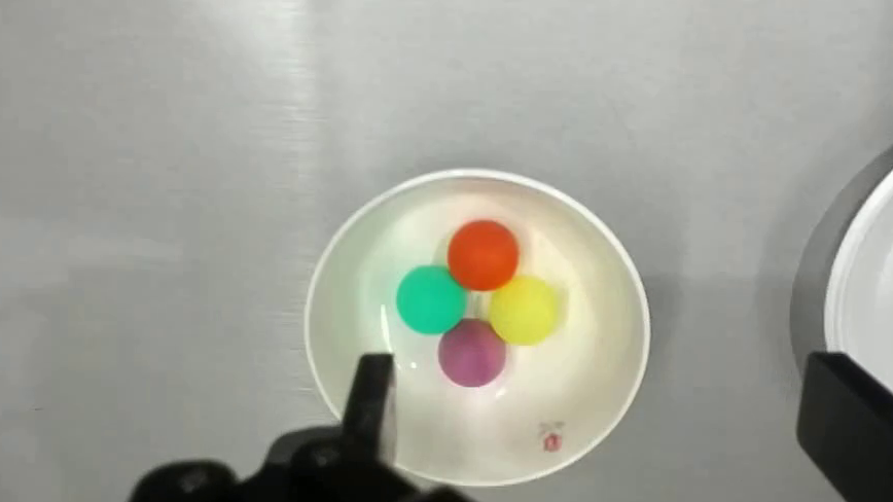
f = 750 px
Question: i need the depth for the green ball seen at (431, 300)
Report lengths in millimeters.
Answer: approx. 415 millimeters

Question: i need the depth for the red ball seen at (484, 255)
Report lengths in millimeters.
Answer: approx. 403 millimeters

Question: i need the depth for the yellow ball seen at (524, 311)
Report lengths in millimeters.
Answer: approx. 413 millimeters

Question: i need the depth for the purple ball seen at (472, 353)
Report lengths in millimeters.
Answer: approx. 425 millimeters

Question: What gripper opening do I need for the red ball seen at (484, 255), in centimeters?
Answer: approx. 3.9 centimeters

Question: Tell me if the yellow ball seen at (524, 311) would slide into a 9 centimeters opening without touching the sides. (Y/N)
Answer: Y

